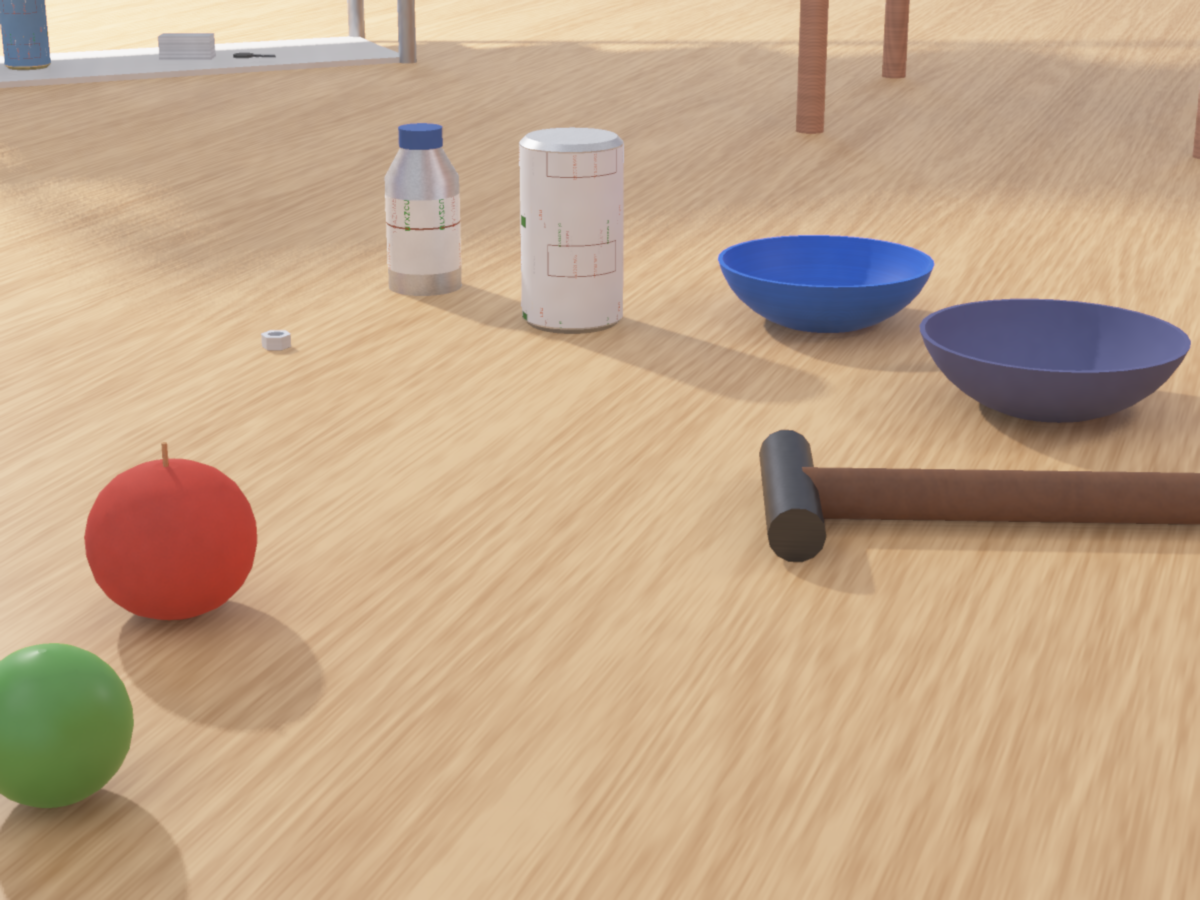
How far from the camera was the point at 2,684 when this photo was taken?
0.652 m

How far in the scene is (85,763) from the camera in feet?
2.140

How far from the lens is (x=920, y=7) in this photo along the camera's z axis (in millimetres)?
2887

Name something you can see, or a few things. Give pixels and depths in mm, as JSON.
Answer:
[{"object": "bottle", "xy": [423, 215], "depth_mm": 1304}, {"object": "ball", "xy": [60, 725], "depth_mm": 646}]

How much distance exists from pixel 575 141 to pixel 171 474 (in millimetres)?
477

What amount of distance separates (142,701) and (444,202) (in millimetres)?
621

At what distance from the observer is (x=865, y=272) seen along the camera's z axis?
130.2 centimetres

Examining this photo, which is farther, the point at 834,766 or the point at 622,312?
the point at 622,312

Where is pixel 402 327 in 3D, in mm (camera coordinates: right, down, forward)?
(-128, -79, 1249)

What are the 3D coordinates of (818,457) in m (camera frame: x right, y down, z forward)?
(0.115, 0.004, 1.015)

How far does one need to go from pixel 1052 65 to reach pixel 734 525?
157.1 cm

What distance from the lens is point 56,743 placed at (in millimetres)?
646

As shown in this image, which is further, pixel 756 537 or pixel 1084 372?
pixel 1084 372

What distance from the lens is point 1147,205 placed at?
159.4cm

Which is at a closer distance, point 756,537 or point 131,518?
point 131,518

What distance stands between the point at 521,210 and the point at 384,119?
2.597ft

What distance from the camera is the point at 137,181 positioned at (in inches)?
66.38

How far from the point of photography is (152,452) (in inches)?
40.27
